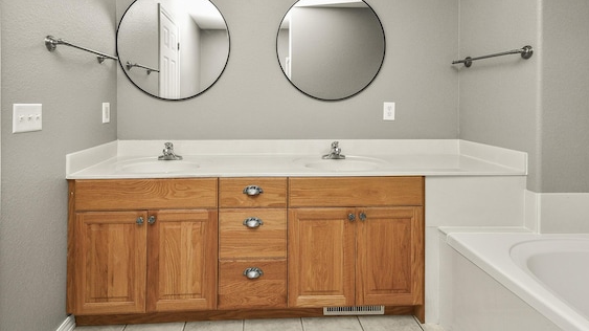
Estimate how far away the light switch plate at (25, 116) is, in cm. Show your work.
Endpoints: (12, 118), (42, 118)
Real span ~ 11.5 cm
Apparent span = 42 - 12 = 30 px
Focal length ~ 440 px
Distance = focal length * real span / apparent span = 440 * 11.5 / 30 = 168.7 cm
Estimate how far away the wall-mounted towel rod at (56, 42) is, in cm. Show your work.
Endpoints: (44, 37), (117, 61)
Real span ~ 31.9 cm
Apparent span = sqrt((117 - 44)**2 + (61 - 37)**2) = 77 px
Distance = focal length * real span / apparent span = 440 * 31.9 / 77 = 182.3 cm
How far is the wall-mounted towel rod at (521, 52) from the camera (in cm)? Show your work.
Endpoints: (452, 65), (533, 49)
Real span ~ 38.7 cm
Apparent span = sqrt((533 - 452)**2 + (65 - 49)**2) = 83 px
Distance = focal length * real span / apparent span = 440 * 38.7 / 83 = 205.2 cm
